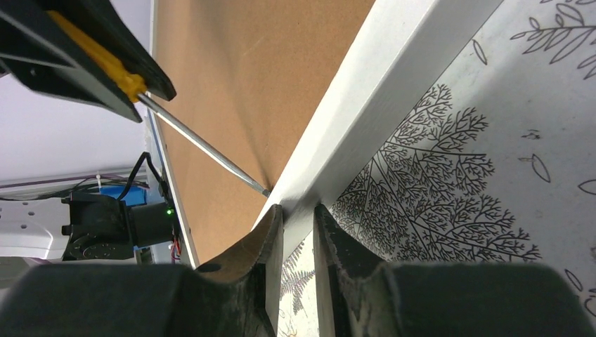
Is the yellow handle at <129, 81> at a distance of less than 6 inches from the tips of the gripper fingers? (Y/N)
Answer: Y
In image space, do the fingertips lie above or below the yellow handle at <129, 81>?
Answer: below
